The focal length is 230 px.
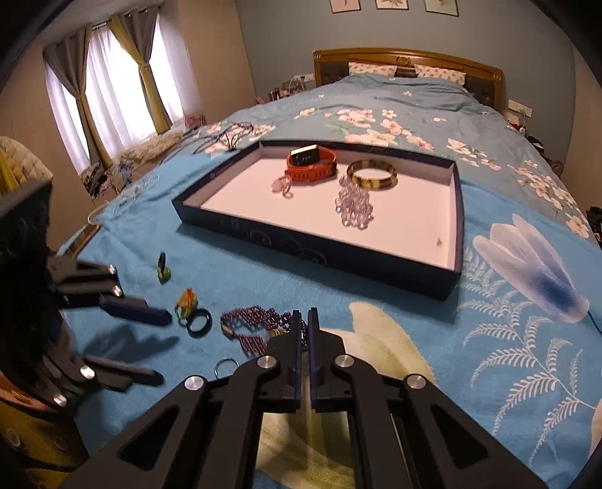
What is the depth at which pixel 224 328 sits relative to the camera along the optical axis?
0.153 meters

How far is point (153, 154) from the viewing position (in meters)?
1.660

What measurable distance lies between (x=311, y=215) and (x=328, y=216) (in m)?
0.017

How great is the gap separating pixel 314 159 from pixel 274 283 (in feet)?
0.672

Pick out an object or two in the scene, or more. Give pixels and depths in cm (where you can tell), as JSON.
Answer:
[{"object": "dark blue tray", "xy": [320, 256], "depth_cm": 17.3}, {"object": "bangle", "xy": [371, 177]}, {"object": "pale ring", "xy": [282, 186]}, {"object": "orange watch band", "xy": [310, 167]}, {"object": "blue flowered bedspread", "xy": [508, 320]}, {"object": "purple bead bracelet", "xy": [252, 324]}]

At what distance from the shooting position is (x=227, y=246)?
8.42 inches

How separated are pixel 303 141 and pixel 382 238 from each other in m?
0.207

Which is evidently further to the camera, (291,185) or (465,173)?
(465,173)

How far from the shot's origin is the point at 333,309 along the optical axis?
0.152 m

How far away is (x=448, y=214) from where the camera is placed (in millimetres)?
199

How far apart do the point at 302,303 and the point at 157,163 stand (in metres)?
2.291

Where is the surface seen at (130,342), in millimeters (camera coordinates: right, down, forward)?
(-150, 71, 152)

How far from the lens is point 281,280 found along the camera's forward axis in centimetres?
17.6

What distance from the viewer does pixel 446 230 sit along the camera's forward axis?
0.185m

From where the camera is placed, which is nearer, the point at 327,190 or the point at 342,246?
the point at 342,246

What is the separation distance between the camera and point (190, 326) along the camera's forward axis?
15.8 centimetres

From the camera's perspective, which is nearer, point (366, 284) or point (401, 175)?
point (366, 284)

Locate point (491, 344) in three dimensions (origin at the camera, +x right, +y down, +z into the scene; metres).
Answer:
(0.127, 0.056, 0.108)
